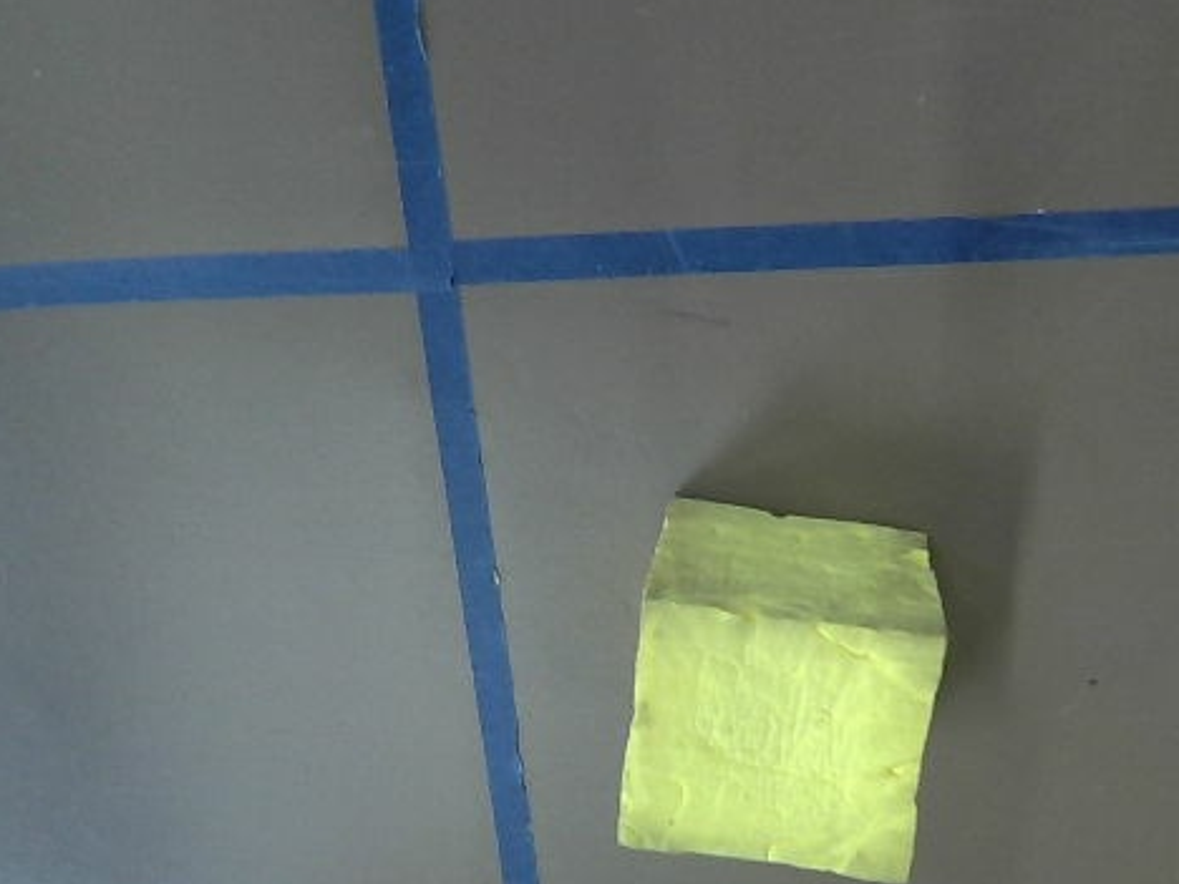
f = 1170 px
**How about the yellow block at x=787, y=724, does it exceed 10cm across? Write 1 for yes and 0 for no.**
0

